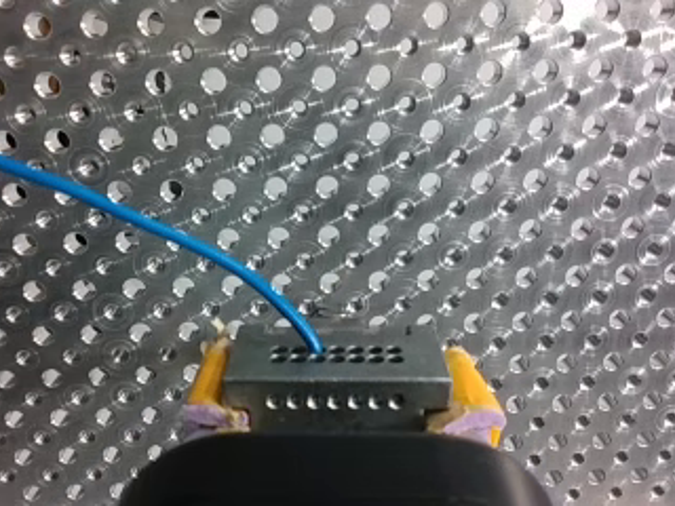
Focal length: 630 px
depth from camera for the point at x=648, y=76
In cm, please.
23.6

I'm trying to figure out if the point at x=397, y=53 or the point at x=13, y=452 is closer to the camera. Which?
point at x=397, y=53

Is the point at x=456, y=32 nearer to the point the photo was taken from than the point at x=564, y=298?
Yes.

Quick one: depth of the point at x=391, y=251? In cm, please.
25.6

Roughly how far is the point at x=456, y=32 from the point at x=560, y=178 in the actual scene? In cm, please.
6.8

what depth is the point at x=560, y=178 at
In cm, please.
24.8

